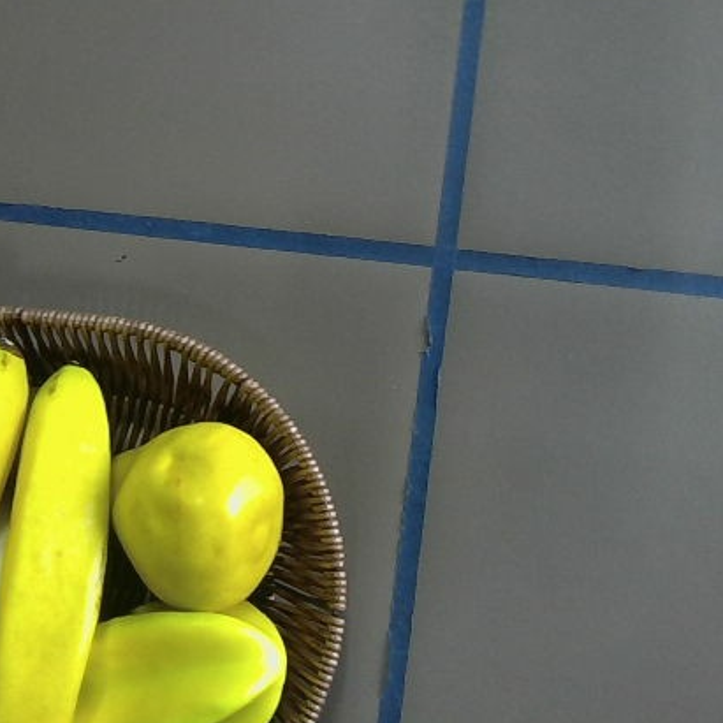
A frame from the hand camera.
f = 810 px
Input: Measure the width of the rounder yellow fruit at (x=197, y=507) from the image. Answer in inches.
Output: 2.6 inches
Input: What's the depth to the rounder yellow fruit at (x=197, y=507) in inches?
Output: 12.1 inches
